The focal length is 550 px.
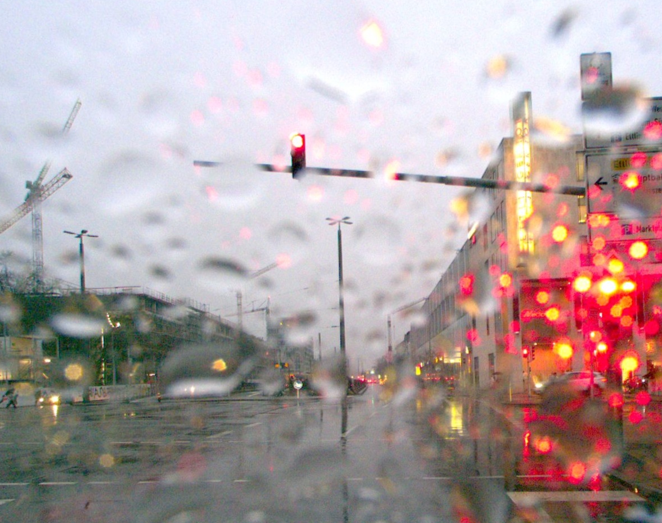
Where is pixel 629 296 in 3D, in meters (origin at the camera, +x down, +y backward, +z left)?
(2.90, -45.87, -26.37)

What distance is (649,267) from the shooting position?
4289cm

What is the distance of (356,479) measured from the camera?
24.5 feet

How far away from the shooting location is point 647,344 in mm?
41583

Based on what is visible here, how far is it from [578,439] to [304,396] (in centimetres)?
2983

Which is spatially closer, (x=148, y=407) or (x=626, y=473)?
(x=626, y=473)

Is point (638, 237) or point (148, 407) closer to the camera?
point (638, 237)

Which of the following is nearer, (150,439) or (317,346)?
(150,439)

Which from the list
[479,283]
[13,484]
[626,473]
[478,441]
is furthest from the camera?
[479,283]

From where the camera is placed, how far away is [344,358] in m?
45.5

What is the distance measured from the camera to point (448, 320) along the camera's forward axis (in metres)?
55.6

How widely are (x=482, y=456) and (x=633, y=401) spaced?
33.0 m

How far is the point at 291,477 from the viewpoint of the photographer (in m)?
7.80

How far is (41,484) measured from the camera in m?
7.90

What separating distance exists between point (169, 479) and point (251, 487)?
4.94 feet

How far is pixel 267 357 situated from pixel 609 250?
31448mm

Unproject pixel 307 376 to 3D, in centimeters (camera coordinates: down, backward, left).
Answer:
(826, -3938, 158)

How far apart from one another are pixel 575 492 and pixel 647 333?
42682mm

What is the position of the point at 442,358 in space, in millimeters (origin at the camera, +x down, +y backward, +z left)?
(9823, -55110, -11762)

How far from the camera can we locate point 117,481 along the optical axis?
7.98 metres

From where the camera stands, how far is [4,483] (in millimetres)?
8071

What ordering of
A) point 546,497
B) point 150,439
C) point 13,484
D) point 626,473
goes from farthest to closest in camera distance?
point 150,439, point 13,484, point 626,473, point 546,497

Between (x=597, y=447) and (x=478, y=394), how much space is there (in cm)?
4598
